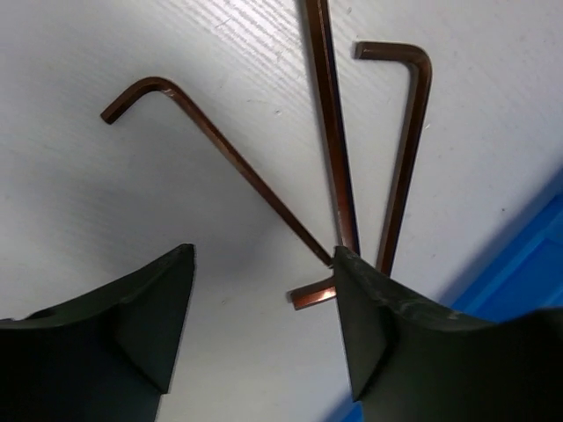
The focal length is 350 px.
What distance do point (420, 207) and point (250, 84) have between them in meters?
0.125

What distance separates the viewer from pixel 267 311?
0.218 m

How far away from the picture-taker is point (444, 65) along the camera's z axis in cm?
17.5

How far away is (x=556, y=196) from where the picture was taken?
0.225 m

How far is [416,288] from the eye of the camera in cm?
23.8

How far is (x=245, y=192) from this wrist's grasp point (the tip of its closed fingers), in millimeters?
44

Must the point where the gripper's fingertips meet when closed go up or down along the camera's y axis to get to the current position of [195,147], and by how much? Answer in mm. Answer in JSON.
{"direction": "up", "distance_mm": 49}

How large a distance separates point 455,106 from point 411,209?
0.204 ft

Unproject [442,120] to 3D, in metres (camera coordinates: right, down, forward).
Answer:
(0.092, -0.052, 0.188)

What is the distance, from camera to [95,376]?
0.233 feet

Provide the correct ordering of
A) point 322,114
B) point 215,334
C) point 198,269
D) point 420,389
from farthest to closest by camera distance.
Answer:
point 215,334, point 198,269, point 322,114, point 420,389

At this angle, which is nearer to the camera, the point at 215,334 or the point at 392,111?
the point at 392,111

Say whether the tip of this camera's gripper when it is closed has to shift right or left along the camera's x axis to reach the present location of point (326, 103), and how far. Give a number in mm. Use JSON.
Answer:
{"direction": "right", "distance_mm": 30}

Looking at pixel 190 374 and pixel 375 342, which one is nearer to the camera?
pixel 375 342

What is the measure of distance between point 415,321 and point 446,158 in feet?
0.520

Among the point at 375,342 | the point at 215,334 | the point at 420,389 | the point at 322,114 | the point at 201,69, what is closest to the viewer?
the point at 420,389

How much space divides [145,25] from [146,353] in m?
0.126

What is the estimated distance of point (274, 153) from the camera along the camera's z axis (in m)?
0.176

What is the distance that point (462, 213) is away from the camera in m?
0.218

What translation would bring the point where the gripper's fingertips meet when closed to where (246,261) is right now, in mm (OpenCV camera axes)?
(-11, 10, 50)

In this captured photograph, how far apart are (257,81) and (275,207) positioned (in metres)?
0.065

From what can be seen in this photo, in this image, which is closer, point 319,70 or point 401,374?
point 401,374

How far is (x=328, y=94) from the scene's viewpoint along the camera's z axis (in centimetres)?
16.4

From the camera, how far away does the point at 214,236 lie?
0.618 ft

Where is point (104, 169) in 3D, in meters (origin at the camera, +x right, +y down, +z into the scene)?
(-0.080, -0.021, 0.162)

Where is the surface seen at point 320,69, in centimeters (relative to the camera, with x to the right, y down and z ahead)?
(2.1, -6.7, 15.9)
